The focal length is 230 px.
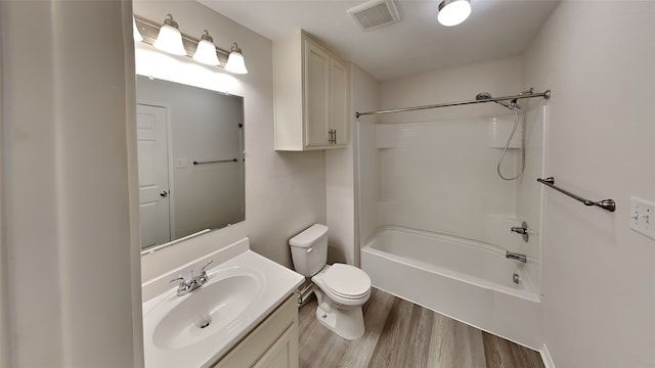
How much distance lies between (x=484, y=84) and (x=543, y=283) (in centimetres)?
188

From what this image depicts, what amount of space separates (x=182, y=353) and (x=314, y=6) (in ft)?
5.94

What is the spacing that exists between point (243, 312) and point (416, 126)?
2529mm

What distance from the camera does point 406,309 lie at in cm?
206

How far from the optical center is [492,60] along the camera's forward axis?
7.55 feet

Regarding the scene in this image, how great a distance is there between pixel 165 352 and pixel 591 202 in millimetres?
1743

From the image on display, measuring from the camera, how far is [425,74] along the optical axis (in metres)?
2.65

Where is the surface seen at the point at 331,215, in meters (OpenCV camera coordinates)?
(0.04, 0.33, 2.48)

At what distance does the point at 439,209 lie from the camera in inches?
106

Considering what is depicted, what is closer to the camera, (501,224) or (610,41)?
(610,41)

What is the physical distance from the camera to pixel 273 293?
1104 millimetres

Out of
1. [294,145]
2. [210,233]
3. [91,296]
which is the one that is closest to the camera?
[91,296]

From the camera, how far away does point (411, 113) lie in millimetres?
2768

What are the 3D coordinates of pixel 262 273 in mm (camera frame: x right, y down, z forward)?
(-361, 498, 1292)

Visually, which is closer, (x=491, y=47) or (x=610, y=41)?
(x=610, y=41)

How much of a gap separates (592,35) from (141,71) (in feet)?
6.75

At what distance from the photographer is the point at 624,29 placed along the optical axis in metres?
0.85

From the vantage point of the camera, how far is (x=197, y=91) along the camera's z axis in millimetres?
1317

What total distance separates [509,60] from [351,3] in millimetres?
1831

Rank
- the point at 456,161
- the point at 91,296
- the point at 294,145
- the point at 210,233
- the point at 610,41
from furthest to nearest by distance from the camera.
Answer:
1. the point at 456,161
2. the point at 294,145
3. the point at 210,233
4. the point at 610,41
5. the point at 91,296

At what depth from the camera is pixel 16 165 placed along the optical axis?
0.23 m

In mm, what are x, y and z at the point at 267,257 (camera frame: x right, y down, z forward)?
(-460, 562, 1785)

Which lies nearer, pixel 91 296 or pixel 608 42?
pixel 91 296
